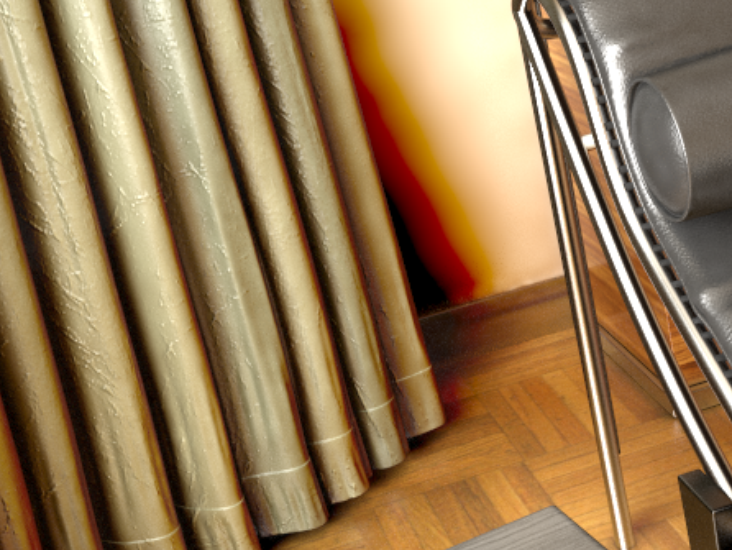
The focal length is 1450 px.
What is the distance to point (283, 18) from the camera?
1964 millimetres

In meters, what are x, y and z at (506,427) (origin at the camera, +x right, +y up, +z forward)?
(0.22, -0.23, 2.24)

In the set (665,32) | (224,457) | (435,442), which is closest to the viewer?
(665,32)

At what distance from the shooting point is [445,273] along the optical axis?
8.08 ft

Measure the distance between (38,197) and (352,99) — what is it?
1.71ft

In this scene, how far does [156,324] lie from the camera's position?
6.16ft

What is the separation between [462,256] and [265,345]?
59cm

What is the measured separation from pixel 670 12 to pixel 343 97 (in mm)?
827

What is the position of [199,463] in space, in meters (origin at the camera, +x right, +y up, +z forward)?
(-0.22, -0.25, 1.94)

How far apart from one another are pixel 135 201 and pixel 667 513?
80 centimetres

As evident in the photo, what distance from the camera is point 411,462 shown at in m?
2.20

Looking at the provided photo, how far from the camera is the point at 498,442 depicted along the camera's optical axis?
220cm

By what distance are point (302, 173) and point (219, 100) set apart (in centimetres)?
17

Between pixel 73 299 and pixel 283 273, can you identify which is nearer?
pixel 73 299

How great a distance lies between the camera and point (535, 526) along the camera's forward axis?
94 cm

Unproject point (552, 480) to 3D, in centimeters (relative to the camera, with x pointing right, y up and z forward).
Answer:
(26, -29, 206)

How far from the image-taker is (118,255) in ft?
6.09

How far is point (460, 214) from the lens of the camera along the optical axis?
2436 mm

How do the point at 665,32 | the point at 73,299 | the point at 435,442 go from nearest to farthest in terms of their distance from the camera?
the point at 665,32 < the point at 73,299 < the point at 435,442

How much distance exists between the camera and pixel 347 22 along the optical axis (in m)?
2.30

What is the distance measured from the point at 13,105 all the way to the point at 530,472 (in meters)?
0.89

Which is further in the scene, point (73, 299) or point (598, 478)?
point (598, 478)

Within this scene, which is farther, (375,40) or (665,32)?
(375,40)
